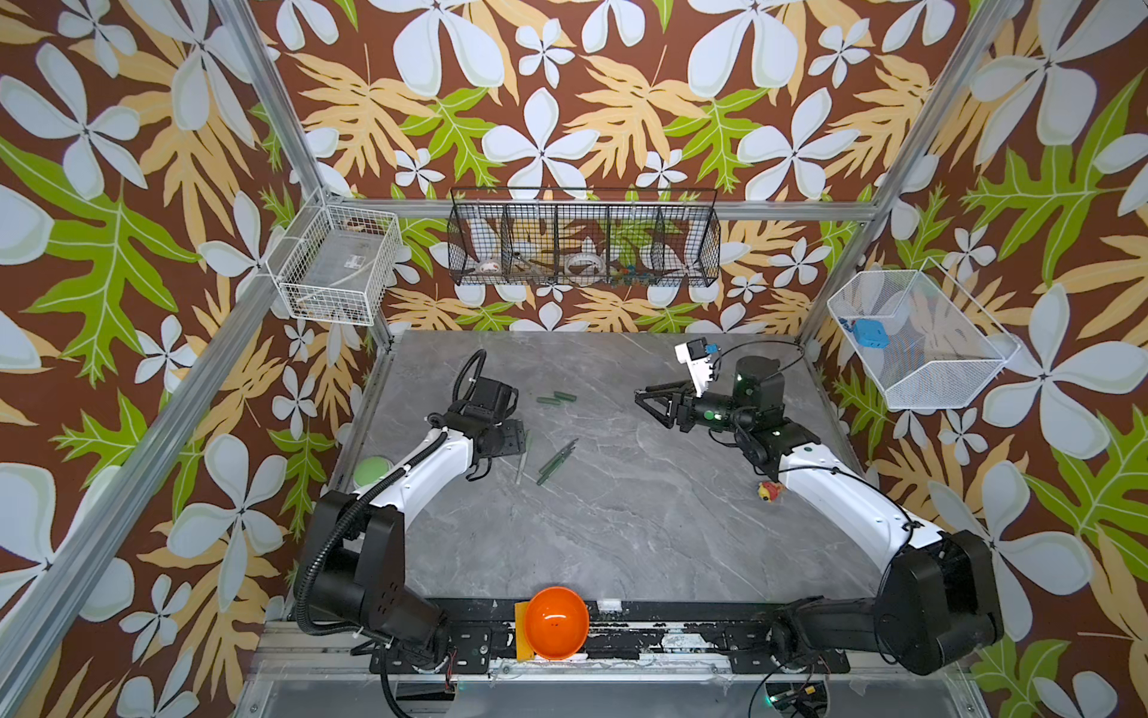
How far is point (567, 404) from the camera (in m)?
1.09
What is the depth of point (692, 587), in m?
0.82
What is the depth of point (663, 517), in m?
0.91
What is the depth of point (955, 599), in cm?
44.4
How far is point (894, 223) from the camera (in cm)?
93.3
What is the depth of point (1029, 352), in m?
0.63
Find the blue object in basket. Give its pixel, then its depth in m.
(870, 334), 0.865 m
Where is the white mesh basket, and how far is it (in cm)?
(940, 350), 79.6 cm
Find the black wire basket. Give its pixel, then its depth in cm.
(589, 237), 100.9 cm
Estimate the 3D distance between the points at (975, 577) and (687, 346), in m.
0.43
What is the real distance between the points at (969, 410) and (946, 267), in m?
0.26
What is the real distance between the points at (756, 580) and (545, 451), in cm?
50.0
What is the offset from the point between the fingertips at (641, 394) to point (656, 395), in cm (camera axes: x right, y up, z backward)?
1.5, -0.1, 5.3
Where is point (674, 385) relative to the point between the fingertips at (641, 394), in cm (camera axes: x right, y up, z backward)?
5.7, 1.7, 0.3
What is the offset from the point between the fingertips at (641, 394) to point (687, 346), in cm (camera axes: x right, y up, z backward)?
6.2, 7.9, 6.9
